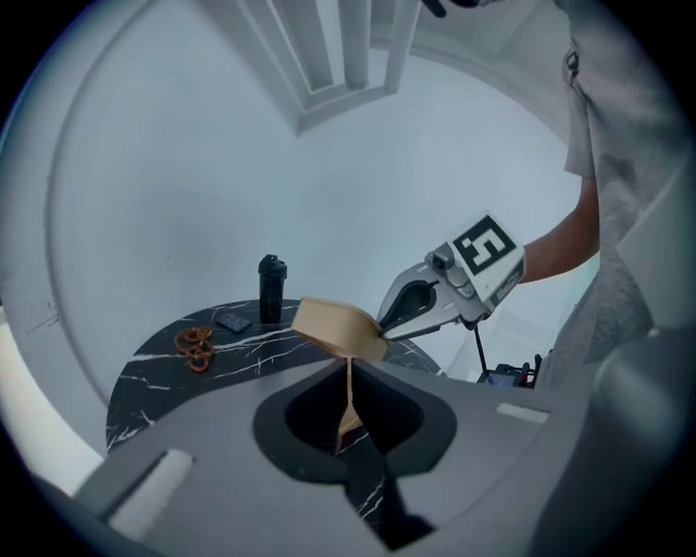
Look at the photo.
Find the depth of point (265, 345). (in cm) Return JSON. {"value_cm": 39}
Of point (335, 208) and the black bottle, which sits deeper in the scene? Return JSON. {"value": "point (335, 208)"}
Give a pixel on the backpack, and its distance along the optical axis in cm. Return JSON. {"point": null, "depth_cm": null}
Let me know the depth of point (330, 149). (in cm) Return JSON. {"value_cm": 78}
